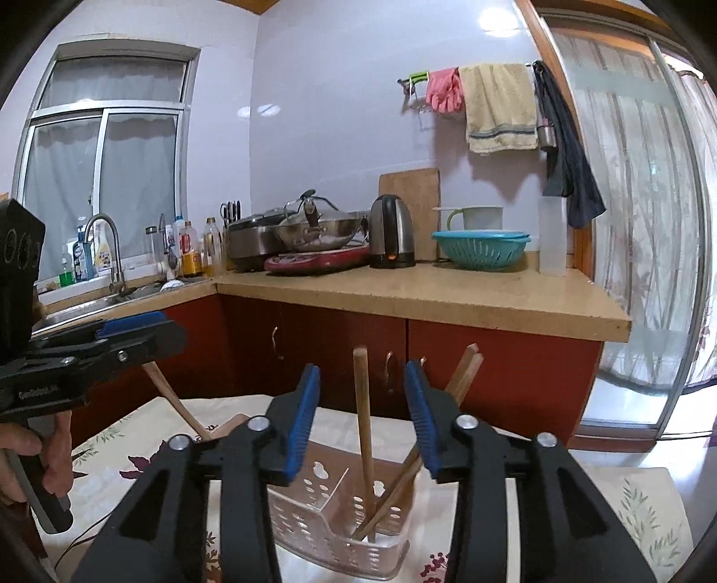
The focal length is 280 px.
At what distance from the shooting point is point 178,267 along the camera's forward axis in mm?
1097

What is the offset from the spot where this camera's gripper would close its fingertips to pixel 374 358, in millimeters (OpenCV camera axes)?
(26, 81, 443)

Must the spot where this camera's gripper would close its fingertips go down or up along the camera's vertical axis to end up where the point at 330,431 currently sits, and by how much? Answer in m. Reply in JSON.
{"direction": "down", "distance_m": 0.183}

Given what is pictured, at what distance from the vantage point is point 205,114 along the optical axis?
3.796 ft

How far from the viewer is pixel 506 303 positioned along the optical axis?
0.40 meters

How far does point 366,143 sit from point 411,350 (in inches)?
36.93

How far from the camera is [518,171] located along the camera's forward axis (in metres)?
0.75

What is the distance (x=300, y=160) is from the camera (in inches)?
49.48

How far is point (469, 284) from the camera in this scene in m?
0.56

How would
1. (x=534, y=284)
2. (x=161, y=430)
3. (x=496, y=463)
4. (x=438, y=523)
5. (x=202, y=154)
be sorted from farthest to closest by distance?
(x=202, y=154) > (x=534, y=284) > (x=161, y=430) > (x=438, y=523) > (x=496, y=463)

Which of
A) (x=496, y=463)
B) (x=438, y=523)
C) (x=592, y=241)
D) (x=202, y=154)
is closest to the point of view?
(x=496, y=463)

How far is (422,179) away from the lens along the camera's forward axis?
931 millimetres

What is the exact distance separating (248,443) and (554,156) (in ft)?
3.19

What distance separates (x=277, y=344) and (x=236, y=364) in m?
0.33

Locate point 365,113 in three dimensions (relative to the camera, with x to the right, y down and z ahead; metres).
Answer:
(0.018, -0.828, 1.001)

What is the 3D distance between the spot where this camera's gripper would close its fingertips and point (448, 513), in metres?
0.26

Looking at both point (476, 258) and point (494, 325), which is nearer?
point (494, 325)

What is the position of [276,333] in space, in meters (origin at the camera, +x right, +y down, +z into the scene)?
(-0.238, 0.088, 0.744)

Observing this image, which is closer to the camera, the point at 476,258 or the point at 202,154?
the point at 476,258

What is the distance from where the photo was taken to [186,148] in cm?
113.1

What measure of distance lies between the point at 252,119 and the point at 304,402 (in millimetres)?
1929

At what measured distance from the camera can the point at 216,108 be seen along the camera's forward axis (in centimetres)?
120.0

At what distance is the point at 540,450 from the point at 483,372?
428mm

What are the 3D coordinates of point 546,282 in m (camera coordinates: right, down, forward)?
(0.426, -0.046, 0.527)

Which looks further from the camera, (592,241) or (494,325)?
(592,241)

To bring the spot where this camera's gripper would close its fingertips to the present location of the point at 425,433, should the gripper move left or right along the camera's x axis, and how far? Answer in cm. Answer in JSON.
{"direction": "right", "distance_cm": 1.9}

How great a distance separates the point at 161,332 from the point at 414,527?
1.017ft
